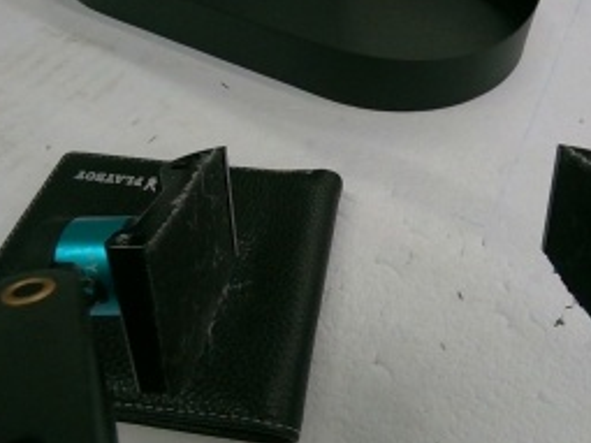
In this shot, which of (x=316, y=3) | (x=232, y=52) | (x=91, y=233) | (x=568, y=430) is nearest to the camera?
(x=91, y=233)

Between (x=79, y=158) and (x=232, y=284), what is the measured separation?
9.1cm

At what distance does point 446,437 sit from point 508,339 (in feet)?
0.131

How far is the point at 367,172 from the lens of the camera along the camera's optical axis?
21.2cm

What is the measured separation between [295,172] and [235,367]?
8.1 centimetres

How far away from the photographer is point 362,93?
0.752 feet

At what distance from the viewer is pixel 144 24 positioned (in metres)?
0.276

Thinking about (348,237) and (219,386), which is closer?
(219,386)

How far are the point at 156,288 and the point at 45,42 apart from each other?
0.248m

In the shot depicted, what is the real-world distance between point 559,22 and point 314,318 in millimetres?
234

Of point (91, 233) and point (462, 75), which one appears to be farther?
point (462, 75)

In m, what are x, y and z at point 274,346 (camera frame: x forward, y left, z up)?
(0.155, 0.006, -0.038)

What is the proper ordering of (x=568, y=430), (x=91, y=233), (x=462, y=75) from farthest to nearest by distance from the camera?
(x=462, y=75)
(x=568, y=430)
(x=91, y=233)

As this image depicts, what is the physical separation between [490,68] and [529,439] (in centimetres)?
15.8

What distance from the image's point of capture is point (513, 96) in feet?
0.774

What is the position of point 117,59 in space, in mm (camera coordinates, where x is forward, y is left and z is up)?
(266, 91, 84)

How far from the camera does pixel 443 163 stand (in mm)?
213

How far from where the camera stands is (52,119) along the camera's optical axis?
0.791 ft

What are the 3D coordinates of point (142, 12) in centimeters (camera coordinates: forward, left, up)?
(26.9, 7.9, 10.9)

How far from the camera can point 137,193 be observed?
0.199 m

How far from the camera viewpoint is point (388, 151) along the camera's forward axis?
0.218 m

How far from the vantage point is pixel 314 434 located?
5.95 inches
